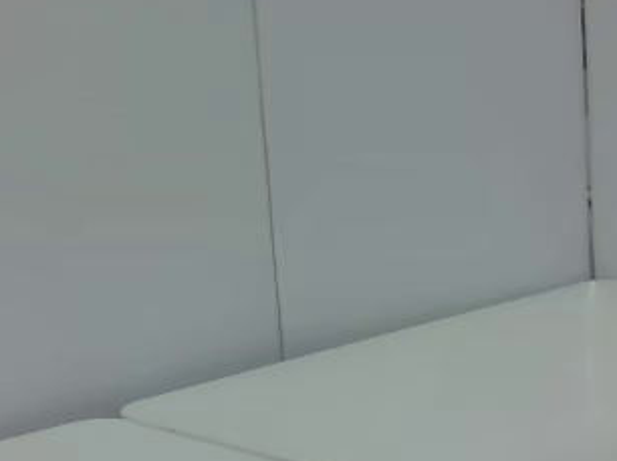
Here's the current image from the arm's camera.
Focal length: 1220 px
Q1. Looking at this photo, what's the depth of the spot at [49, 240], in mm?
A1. 863 millimetres

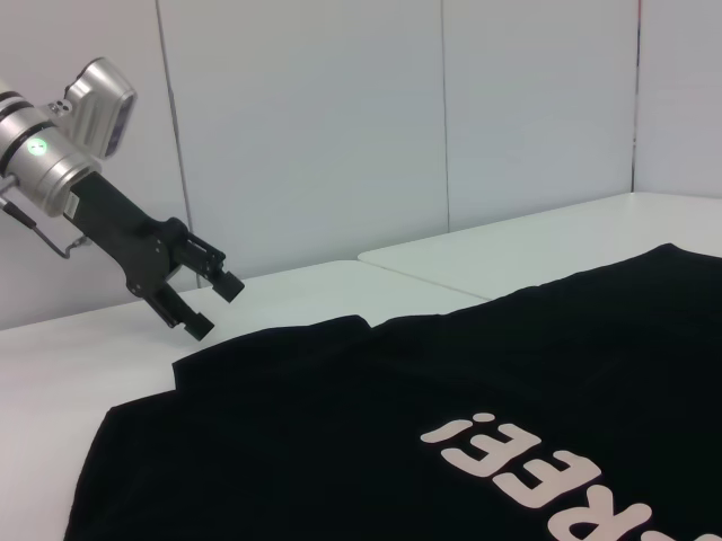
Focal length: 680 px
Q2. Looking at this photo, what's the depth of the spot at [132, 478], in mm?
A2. 394 millimetres

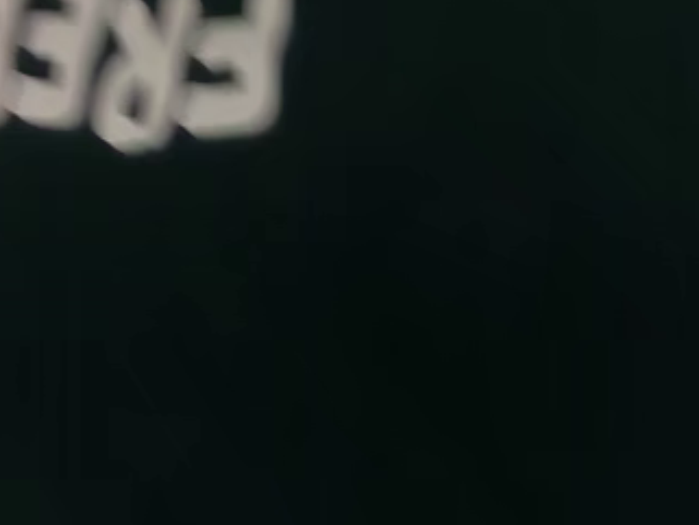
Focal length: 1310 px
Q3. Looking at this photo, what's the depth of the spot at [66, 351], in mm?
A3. 388 millimetres

